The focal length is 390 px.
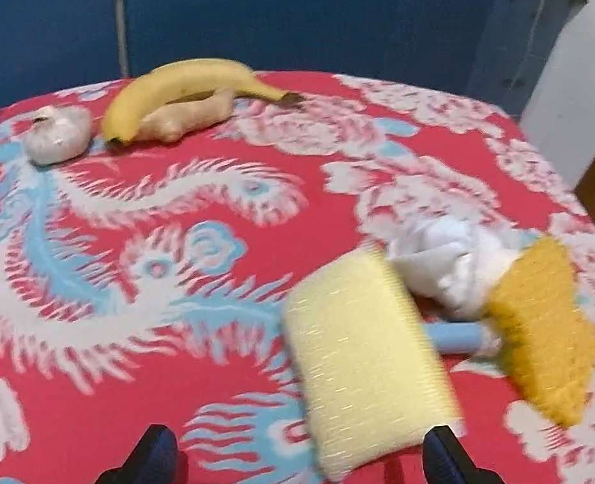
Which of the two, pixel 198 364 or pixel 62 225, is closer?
pixel 198 364

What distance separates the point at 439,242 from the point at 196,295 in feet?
0.37

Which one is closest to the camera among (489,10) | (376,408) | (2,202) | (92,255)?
(376,408)

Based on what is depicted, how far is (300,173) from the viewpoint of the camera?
0.26 metres

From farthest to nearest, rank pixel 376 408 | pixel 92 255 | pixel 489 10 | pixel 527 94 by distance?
pixel 527 94 > pixel 489 10 > pixel 92 255 > pixel 376 408

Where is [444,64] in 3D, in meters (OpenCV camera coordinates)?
(0.324, -0.422, 0.798)

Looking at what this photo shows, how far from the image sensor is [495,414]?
0.508 ft

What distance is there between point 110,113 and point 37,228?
0.10m

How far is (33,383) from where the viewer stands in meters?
0.14

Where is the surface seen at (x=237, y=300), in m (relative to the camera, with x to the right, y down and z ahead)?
(-0.028, 0.027, 0.184)

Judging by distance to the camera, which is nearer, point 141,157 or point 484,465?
point 484,465

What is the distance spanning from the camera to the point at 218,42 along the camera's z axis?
1.675ft

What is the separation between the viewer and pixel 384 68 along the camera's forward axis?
0.72m

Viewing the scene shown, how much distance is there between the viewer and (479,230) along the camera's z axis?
0.18 m

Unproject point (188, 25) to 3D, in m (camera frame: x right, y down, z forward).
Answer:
(-0.145, -0.302, 0.465)

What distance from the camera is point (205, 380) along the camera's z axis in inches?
6.04

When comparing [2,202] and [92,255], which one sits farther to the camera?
[2,202]

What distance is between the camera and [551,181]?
32.2cm

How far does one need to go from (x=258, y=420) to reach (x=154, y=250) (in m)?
0.11

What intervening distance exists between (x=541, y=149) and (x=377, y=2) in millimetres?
930

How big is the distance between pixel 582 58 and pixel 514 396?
1.30 meters

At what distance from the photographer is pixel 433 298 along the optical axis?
7.07 inches

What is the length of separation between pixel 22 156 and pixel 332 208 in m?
0.25
